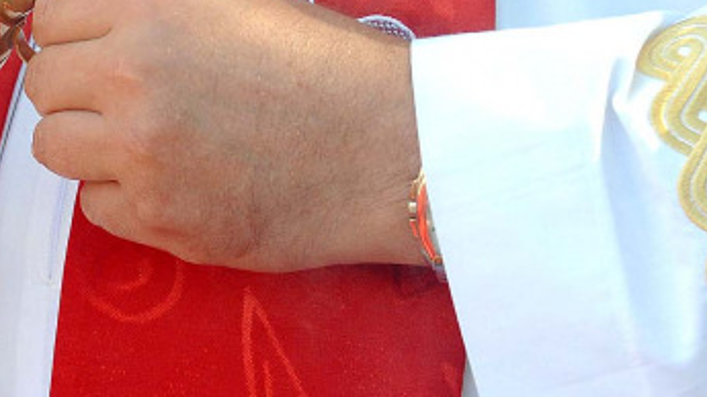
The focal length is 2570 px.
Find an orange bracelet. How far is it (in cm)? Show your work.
Location: (425, 224)
Endpoints: (419, 170), (441, 279)
Apparent size = sqrt((441 - 419)^2 + (279 - 170)^2) = 111 px
True size: about 3.0 cm
Depth = focal length * true size / apparent size = 2570 * 3.0 / 111 = 69.5 cm
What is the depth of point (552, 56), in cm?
69.4
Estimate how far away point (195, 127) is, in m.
0.706
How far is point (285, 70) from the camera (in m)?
0.706
